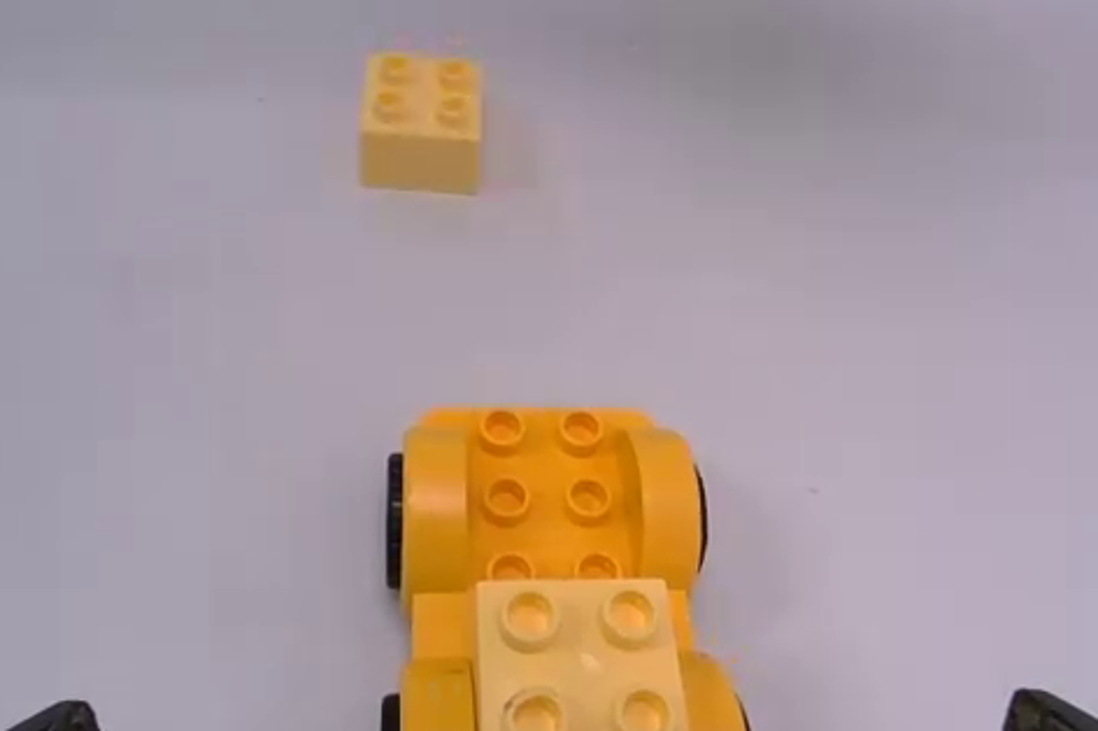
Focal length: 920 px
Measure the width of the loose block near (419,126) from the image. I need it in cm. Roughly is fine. 3 cm.
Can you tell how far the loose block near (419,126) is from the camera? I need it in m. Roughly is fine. 0.24 m.
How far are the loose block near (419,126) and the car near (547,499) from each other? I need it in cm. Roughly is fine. 12 cm.
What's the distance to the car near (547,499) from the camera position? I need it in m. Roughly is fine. 0.18 m.
